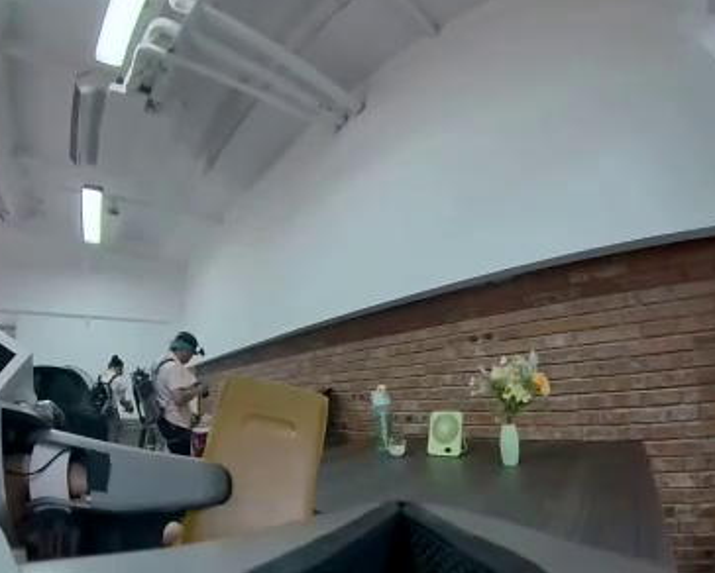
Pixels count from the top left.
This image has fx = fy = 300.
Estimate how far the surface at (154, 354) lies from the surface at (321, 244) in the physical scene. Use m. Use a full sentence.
In the real scene, the surface at (321, 244) and the surface at (154, 354) are separated by 3.78 metres, point to point.
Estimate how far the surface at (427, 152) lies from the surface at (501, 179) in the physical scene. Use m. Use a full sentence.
In the real scene, the surface at (501, 179) and the surface at (427, 152) are separated by 0.47 metres, point to point.
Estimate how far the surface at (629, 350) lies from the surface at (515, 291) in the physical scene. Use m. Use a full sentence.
In the real scene, the surface at (515, 291) and the surface at (629, 350) are separated by 0.49 metres, point to point.
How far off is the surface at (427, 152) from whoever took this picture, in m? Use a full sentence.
The distance from the camera to the surface at (427, 152) is 1.46 metres.
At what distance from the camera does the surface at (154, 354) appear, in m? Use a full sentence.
Along the camera's viewing axis, the surface at (154, 354) is 4.12 metres out.
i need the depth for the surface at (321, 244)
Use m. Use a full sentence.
The depth at the surface at (321, 244) is 1.96 metres.
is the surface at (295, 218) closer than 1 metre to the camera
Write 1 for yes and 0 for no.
0
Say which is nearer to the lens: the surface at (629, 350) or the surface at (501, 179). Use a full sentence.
Between the surface at (629, 350) and the surface at (501, 179), the one closer to the camera is the surface at (629, 350).
